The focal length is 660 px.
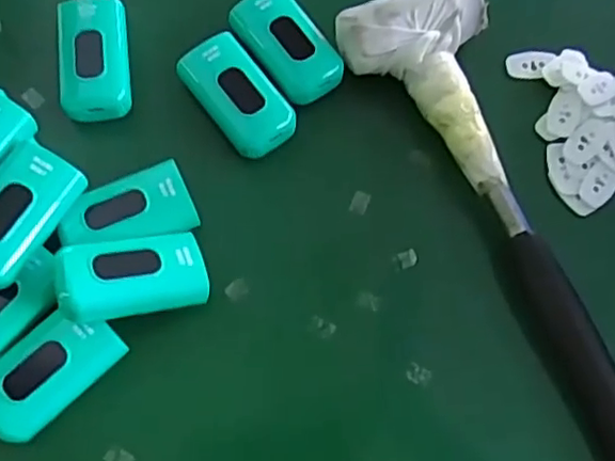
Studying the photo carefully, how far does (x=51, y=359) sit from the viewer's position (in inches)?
11.56

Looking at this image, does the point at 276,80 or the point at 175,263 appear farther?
the point at 276,80

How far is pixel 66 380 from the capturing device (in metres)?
0.295

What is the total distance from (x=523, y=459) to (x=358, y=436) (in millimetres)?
77

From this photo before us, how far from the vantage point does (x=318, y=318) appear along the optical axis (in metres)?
0.333

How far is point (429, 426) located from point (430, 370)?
26 millimetres

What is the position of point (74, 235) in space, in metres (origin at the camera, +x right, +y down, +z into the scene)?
(-0.112, 0.002, 0.315)

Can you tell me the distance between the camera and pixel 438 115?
350 millimetres

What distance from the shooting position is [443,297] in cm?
33.6

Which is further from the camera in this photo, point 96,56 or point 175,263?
point 96,56

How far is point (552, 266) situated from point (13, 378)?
25.8 centimetres

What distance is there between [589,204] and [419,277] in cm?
10.2

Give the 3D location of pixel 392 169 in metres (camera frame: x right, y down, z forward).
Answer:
(0.045, -0.033, 0.354)

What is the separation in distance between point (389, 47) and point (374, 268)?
0.116m

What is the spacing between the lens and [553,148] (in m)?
0.365

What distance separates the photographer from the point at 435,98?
35.0 cm

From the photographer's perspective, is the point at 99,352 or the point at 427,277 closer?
the point at 99,352

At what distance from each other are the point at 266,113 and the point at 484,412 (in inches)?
7.23

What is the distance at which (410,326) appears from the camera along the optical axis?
1.080 feet

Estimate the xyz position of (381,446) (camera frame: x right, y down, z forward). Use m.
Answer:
(0.036, 0.104, 0.318)

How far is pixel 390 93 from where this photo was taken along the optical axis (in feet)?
1.199
